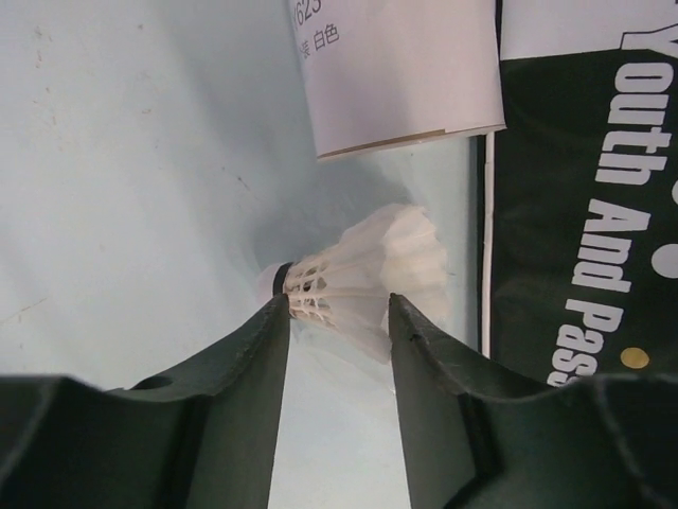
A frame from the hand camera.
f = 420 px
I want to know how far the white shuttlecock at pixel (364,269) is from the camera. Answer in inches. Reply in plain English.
The white shuttlecock at pixel (364,269) is at a depth of 6.0 inches.
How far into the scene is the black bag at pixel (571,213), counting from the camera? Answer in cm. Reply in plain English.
The black bag at pixel (571,213) sits 15.2 centimetres from the camera.
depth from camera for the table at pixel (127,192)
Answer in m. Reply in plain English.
Looking through the camera, the table at pixel (127,192) is about 0.217 metres away.
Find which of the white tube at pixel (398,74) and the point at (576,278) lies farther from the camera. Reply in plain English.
Checking the white tube at pixel (398,74) against the point at (576,278), the farther from the camera turns out to be the point at (576,278).
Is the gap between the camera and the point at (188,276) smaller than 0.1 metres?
Nope.
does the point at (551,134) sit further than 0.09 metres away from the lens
Yep.
